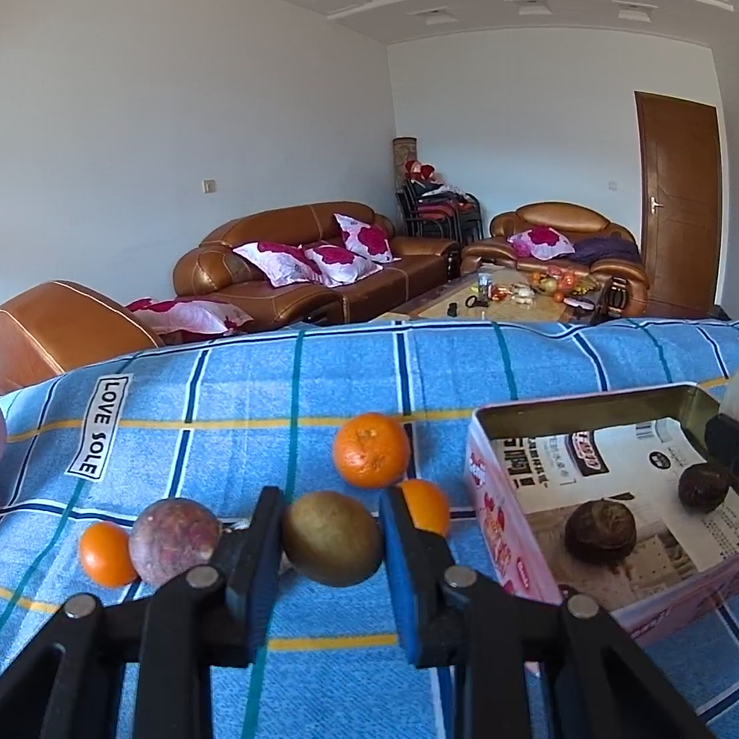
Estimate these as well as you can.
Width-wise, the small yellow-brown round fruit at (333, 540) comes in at 2.7cm.
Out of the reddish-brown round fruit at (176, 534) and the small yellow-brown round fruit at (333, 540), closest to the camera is the small yellow-brown round fruit.
